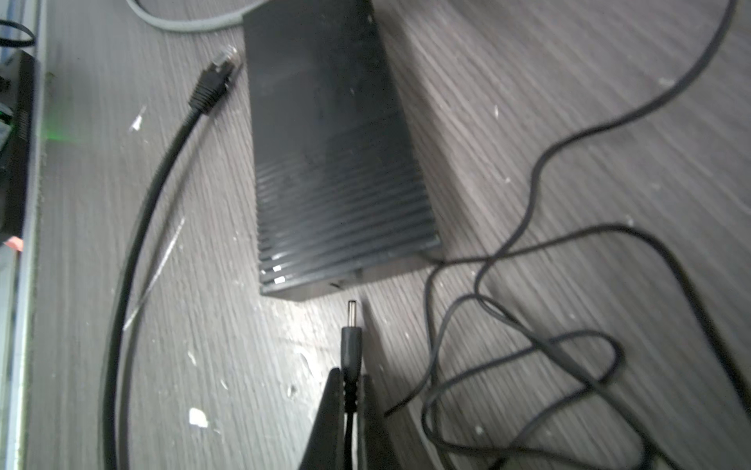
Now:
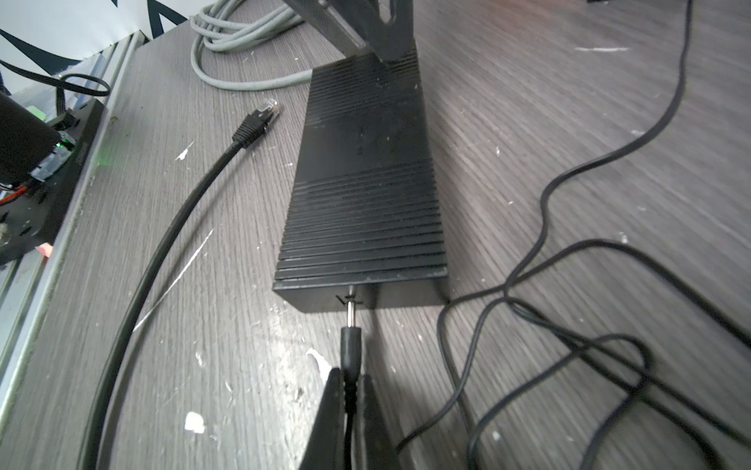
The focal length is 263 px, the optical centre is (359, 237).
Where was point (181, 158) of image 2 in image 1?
[135, 128]
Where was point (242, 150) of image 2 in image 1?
[203, 118]
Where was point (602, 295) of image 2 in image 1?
[598, 288]
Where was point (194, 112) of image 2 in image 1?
[140, 65]
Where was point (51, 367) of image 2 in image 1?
[53, 366]
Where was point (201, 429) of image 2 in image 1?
[204, 423]
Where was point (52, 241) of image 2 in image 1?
[19, 234]
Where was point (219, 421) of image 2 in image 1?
[220, 416]
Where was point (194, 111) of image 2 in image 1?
[139, 63]
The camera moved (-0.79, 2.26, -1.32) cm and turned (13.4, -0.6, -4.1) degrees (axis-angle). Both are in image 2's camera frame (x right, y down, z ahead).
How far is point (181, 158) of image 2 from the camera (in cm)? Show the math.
In image 1: (135, 128)
Lens distortion: small
With the camera's turn undone = (135, 128) rotated by (-13.4, 0.6, 4.1) degrees = (161, 181)
Parallax in y = 181 - 158 = 23 px
Pixels from centre = 181 - 237 = -56 px
Depth = (focal length * move down - pixels from centre * move ahead) / parallax = (263 * 2.26 - (-56) * (-1.32)) / 23 = (594.38 - 73.92) / 23 = 520.46 / 23 = 22.6 cm
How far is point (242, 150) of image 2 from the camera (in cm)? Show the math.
In image 1: (203, 118)
Lens distortion: small, but non-square pixels can throw off triangulation
Depth by eye ≈ 19.8 cm
